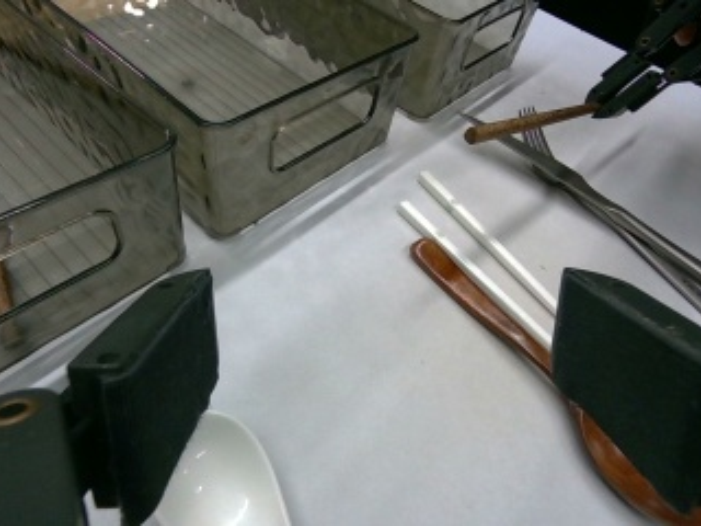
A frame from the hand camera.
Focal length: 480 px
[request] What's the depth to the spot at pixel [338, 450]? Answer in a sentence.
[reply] The spot at pixel [338, 450] is at a depth of 19.9 centimetres.
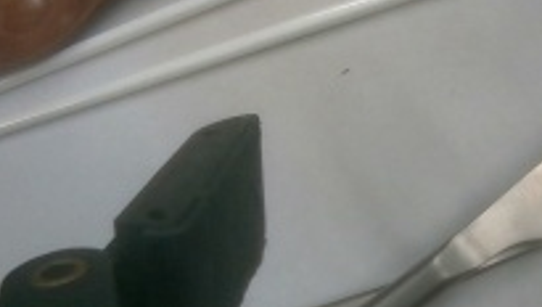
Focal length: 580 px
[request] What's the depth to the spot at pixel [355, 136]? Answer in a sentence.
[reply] The spot at pixel [355, 136] is at a depth of 18.7 centimetres.
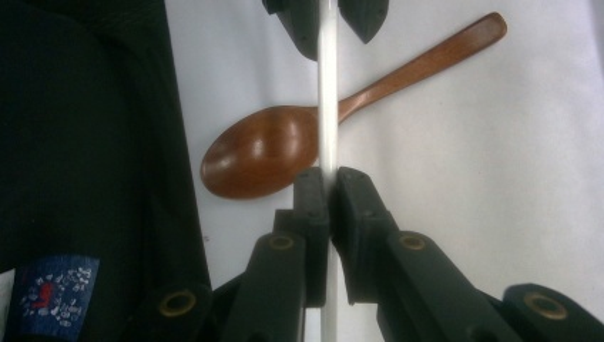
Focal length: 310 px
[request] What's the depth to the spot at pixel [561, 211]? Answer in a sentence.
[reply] The spot at pixel [561, 211] is at a depth of 17.2 centimetres.
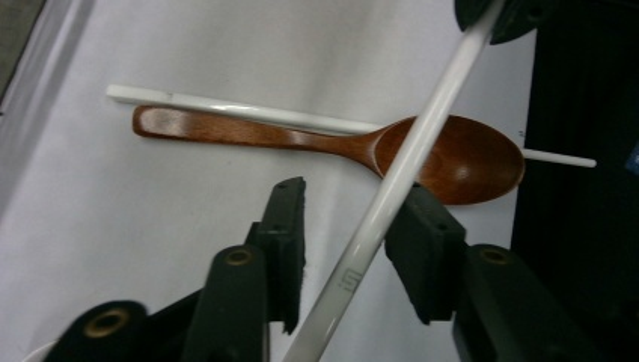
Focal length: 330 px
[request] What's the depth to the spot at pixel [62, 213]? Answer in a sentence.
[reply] The spot at pixel [62, 213] is at a depth of 15.6 centimetres.
